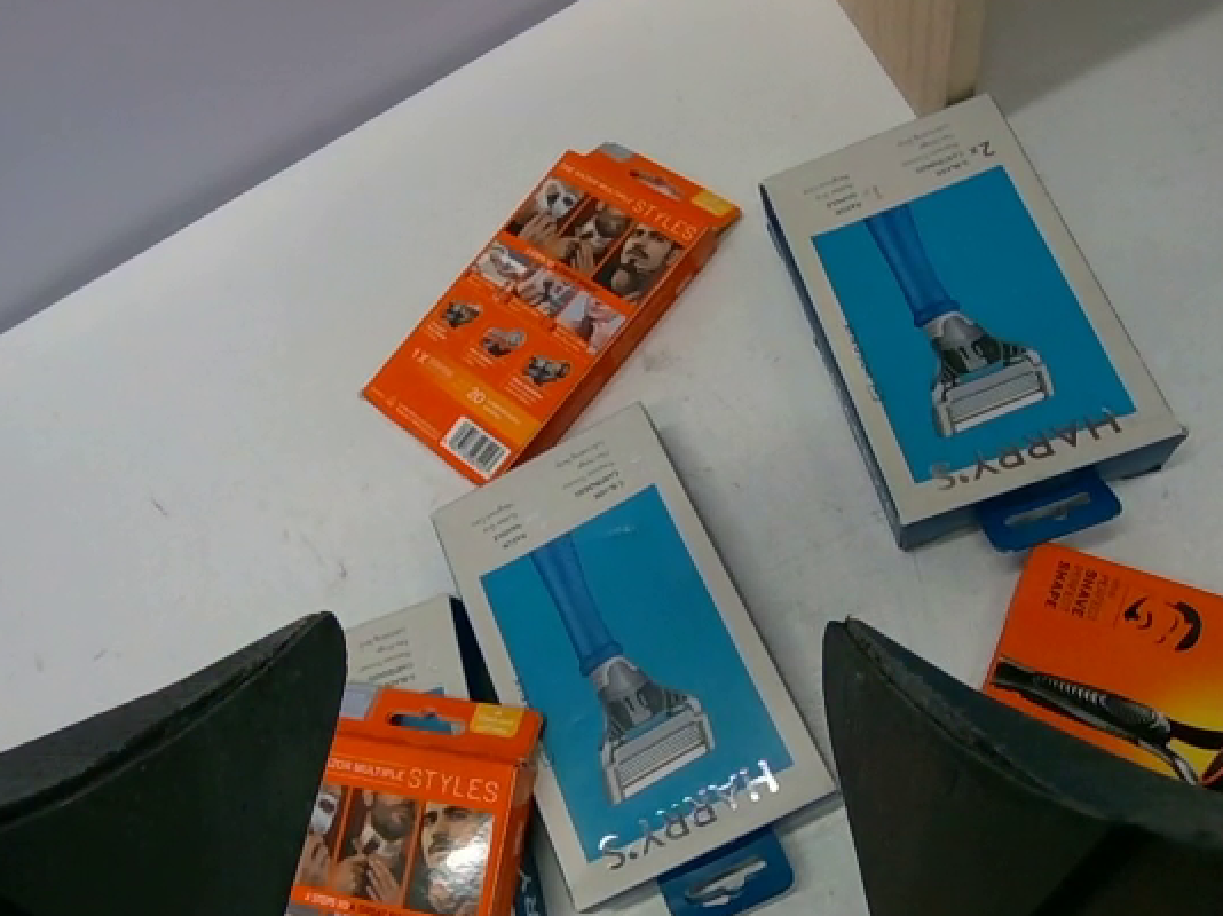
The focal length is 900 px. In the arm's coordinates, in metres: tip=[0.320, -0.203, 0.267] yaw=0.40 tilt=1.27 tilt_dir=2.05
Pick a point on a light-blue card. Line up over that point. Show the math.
Light-blue card: pixel (633, 646)
Spot straight below the gripper: (753, 777)
Offset right in the picture: about -0.048 m
Offset up in the picture: about 0.054 m
Picture right, in the arm's axes = (cos(yaw), sin(yaw)) = (cos(0.40), sin(0.40)) = (0.921, 0.389)
Picture up, in the arm's axes = (-sin(yaw), cos(yaw)) = (-0.389, 0.921)
Move = offset right * picture right + offset up * picture up = -0.048 * (0.921, 0.389) + 0.054 * (-0.389, 0.921) = (-0.065, 0.031) m
Target = tip + move = (0.320, -0.203) + (-0.065, 0.031) = (0.255, -0.172) m
Length of the move = sqrt((-0.065)^2 + 0.031^2) = 0.072 m
Lined up before the move (within 0.02 m)? 0.072 >= 0.02, so no
